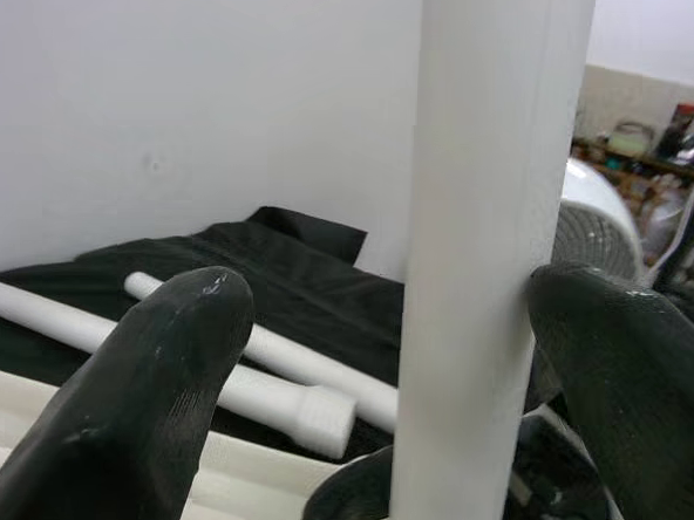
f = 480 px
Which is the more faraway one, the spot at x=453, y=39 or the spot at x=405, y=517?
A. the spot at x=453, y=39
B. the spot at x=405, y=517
B.
